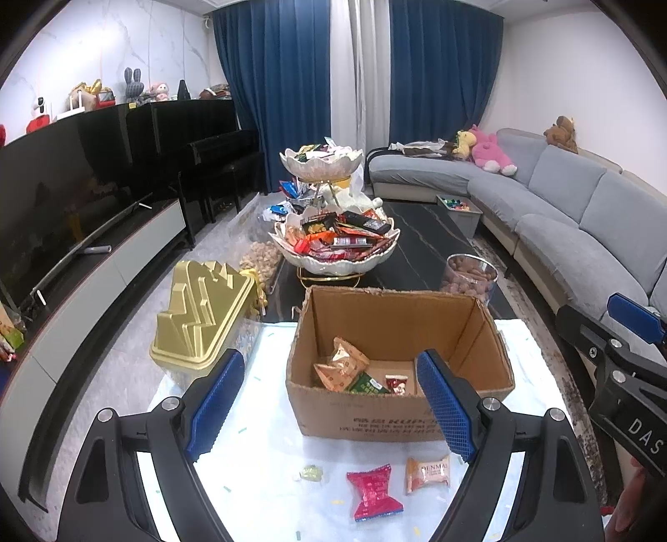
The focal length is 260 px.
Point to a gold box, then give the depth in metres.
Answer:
[200, 321], 0.320 metres

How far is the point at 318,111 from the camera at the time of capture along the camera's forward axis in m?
2.071

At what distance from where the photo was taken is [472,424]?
0.062 m

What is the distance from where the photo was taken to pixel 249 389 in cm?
37.0

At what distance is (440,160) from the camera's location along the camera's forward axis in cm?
177.3

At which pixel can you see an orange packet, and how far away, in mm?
(428, 474), 231 mm

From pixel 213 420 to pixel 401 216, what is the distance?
0.938m

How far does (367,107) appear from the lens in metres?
2.084

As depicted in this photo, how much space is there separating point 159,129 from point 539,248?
7.501ft

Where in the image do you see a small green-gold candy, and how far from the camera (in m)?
[312,472], 0.259 m

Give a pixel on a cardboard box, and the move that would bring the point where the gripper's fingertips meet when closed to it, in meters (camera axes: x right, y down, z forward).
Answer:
(400,421), offset (0.075, 0.114, 0.110)

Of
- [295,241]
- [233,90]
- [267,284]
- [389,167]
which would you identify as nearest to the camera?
[295,241]

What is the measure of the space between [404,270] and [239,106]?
261.3 centimetres

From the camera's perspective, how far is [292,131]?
2.197 meters

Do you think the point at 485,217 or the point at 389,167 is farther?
the point at 389,167

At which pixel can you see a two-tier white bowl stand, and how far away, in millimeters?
(333, 250), 507 millimeters

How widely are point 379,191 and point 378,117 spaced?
102.9cm

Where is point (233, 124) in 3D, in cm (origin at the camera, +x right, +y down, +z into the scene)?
(-103.4, -169.1, 220.1)

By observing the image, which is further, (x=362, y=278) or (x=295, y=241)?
(x=362, y=278)

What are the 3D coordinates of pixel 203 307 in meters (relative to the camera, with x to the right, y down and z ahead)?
(-0.177, 0.034, 0.326)

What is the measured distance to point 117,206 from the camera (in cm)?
113.7

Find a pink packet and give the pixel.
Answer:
(374, 491)

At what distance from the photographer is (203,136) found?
1.766m
